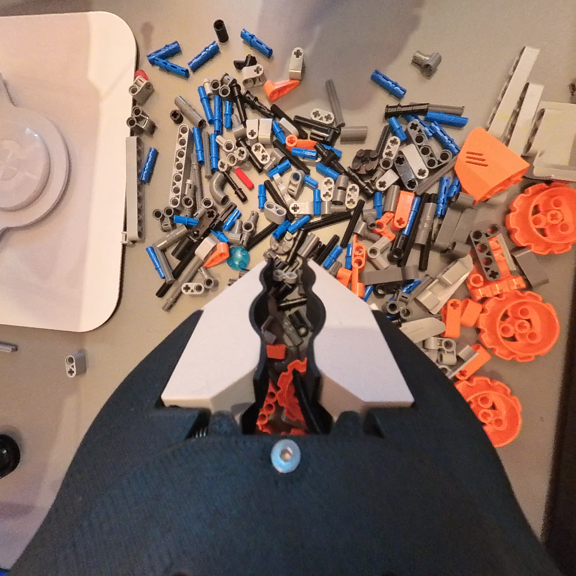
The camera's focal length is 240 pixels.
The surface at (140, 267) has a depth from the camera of 17.1cm.
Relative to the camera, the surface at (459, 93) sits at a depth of 14.8cm.
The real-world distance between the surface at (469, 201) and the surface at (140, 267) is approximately 21.1cm.
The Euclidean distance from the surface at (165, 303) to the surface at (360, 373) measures 14.4cm.
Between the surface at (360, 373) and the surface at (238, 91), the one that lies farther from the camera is the surface at (238, 91).
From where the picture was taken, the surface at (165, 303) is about 16.7cm away.
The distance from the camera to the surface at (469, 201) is 13.3cm.
